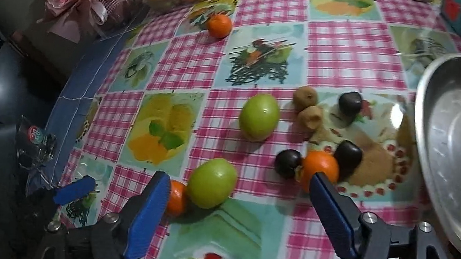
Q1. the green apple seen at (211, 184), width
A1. about 4.9 centimeters

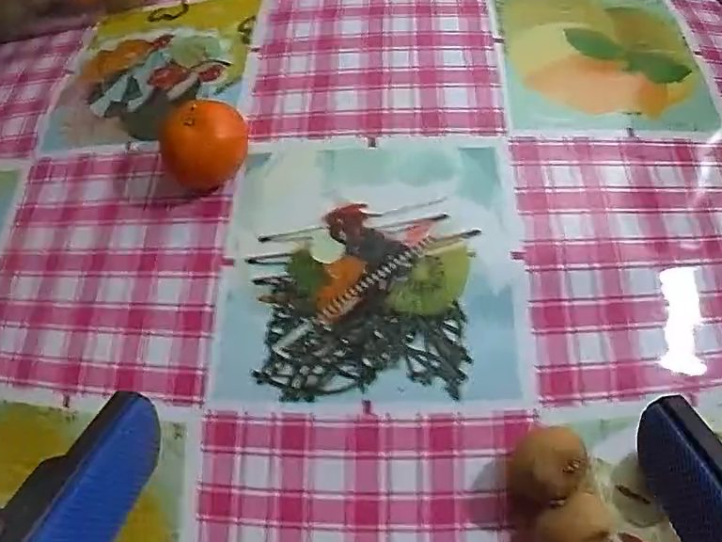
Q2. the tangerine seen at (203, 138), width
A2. about 3.9 centimeters

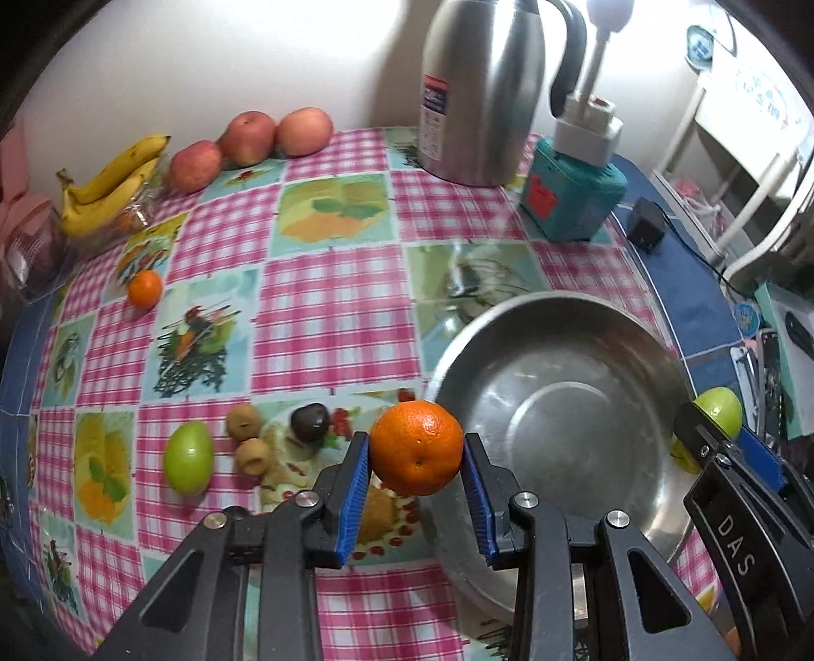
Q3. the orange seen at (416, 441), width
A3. about 3.3 centimeters

